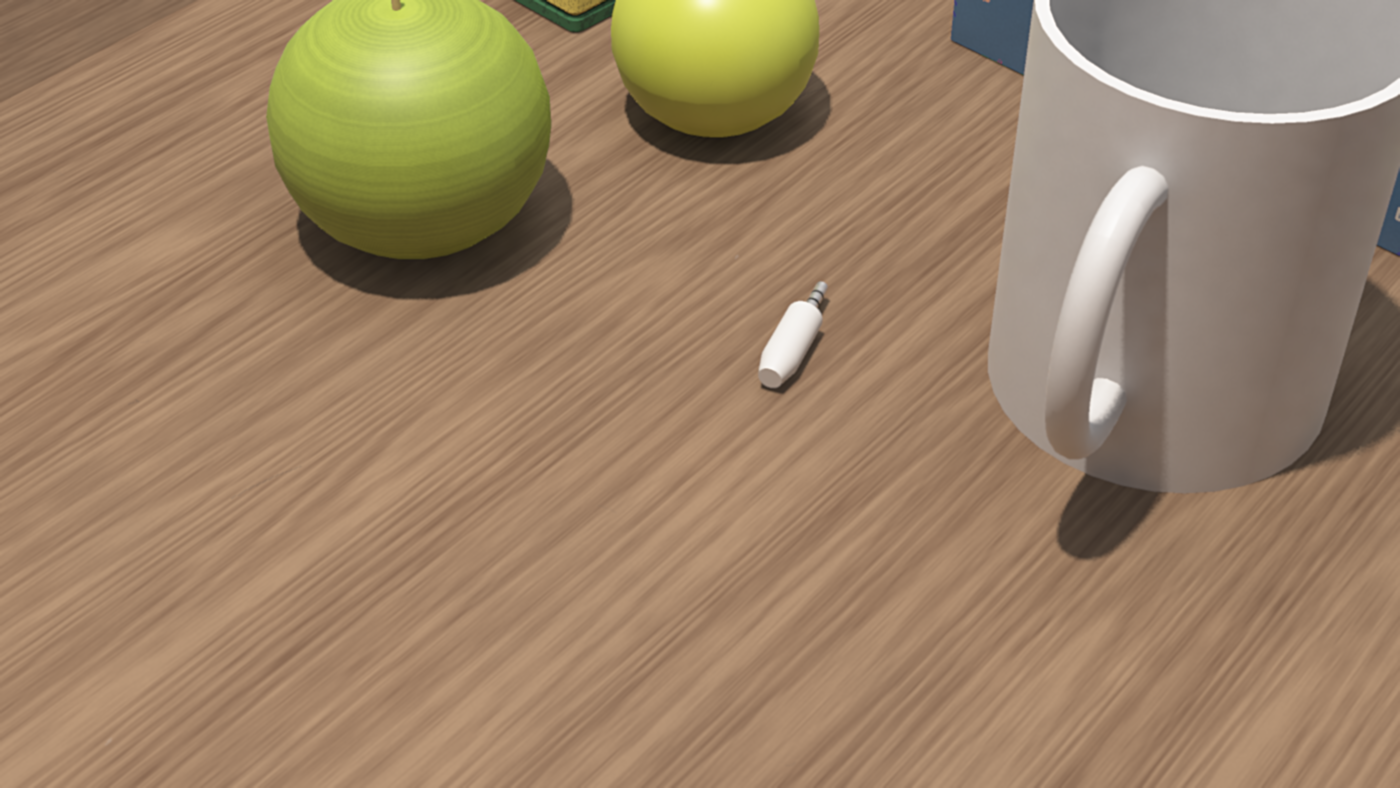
- Of the mug at 1211,239 and the plug at 792,339, which sits deeper in the scene?
[A] the mug
[B] the plug
- [B] the plug
- From where the camera is, is the surface at 501,136 the more distant one compared to the surface at 307,777?
[A] Yes
[B] No
- [A] Yes
- Estimate the distance between the camera and the surface at 1290,263.
[A] 192cm
[B] 43cm
[C] 91cm
- [B] 43cm
- The surface at 493,1 or the surface at 73,421, farther from camera?
[A] the surface at 73,421
[B] the surface at 493,1
- [B] the surface at 493,1
